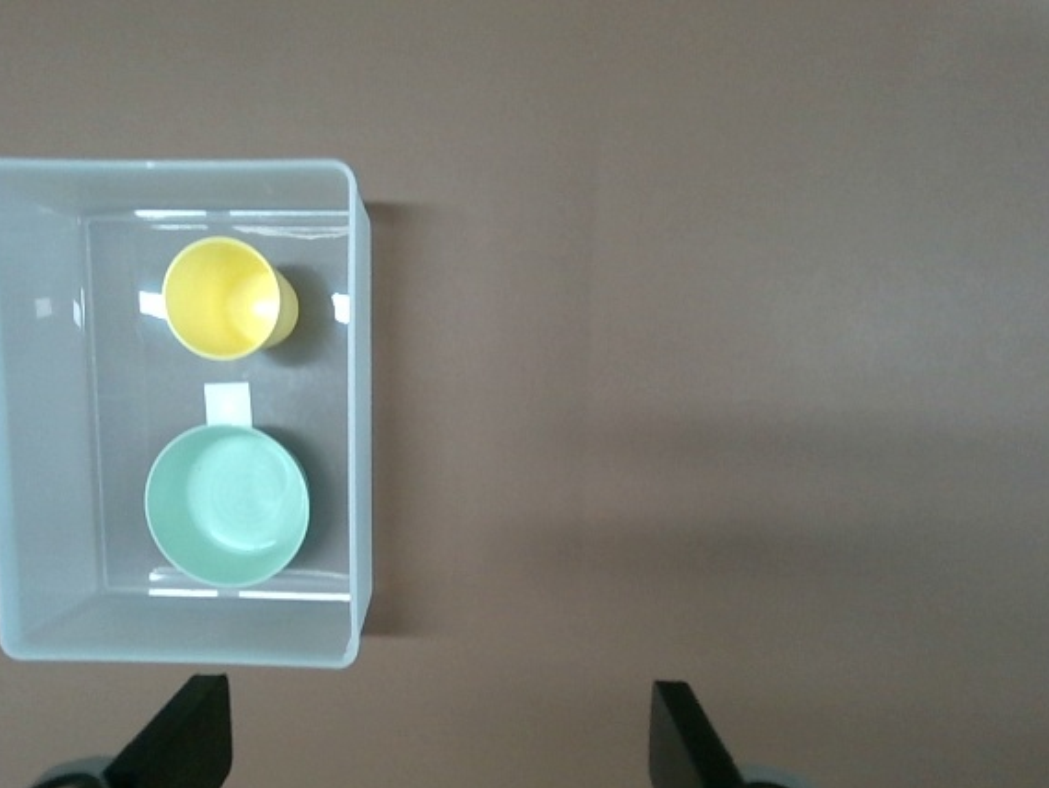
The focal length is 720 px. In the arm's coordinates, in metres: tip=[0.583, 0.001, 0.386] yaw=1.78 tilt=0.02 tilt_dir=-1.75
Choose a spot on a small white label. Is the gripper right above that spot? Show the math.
Small white label: at (227, 400)
Where the gripper would land: (486, 490)
Error right in the image ≈ -0.198 m
Error up in the image ≈ 0.074 m
Image right, in the arm's axes = (cos(yaw), sin(yaw)) = (cos(1.78), sin(1.78)) = (-0.208, 0.978)
Image up, in the arm's axes = (-sin(yaw), cos(yaw)) = (-0.978, -0.208)
Move = error right × image right + error up × image up = -0.198 × (-0.208, 0.978) + 0.074 × (-0.978, -0.208) = (-0.031, -0.209) m
Goal = tip + move = (0.583, 0.001) + (-0.031, -0.209) = (0.552, -0.208) m
Distance to move = √((-0.031)² + (-0.209)²) = 0.211 m
Lined up (within 0.02 m)? 0.211 ≥ 0.02, so no
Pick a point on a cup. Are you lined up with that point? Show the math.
Cup: at (230, 304)
Where the gripper would land: (486, 490)
Error right in the image ≈ -0.188 m
Error up in the image ≈ 0.146 m
Image right, in the arm's axes = (cos(yaw), sin(yaw)) = (cos(1.78), sin(1.78)) = (-0.208, 0.978)
Image up, in the arm's axes = (-sin(yaw), cos(yaw)) = (-0.978, -0.208)
Move = error right × image right + error up × image up = -0.188 × (-0.208, 0.978) + 0.146 × (-0.978, -0.208) = (-0.104, -0.214) m
Goal = tip + move = (0.583, 0.001) + (-0.104, -0.214) = (0.479, -0.213) m
Distance to move = √((-0.104)² + (-0.214)²) = 0.238 m
Lined up (within 0.02 m)? 0.238 ≥ 0.02, so no
